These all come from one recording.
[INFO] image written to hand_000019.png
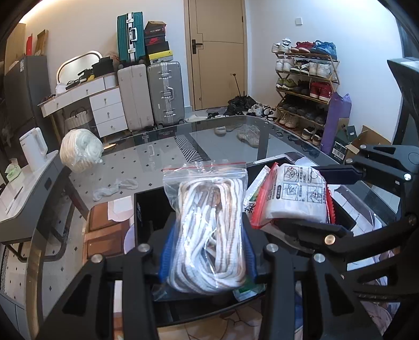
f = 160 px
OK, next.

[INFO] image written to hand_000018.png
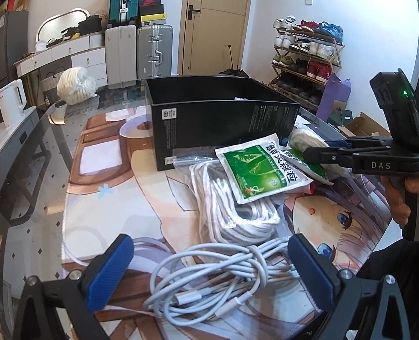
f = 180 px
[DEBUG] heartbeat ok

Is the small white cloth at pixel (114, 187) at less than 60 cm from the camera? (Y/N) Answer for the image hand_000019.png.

Y.

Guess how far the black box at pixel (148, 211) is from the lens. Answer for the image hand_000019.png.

About 15 cm.

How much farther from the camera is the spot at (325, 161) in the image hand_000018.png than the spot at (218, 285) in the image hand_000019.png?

9 cm.

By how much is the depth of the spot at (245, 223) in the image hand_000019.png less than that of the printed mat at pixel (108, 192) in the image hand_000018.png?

6 cm.

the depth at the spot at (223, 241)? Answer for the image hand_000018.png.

About 12 cm.

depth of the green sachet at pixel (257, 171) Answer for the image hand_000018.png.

About 16 cm.

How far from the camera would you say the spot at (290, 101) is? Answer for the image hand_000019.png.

About 154 cm.

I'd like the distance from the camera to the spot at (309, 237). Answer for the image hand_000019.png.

About 9 cm.

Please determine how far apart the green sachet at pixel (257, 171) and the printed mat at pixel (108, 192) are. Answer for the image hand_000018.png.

About 15 cm.

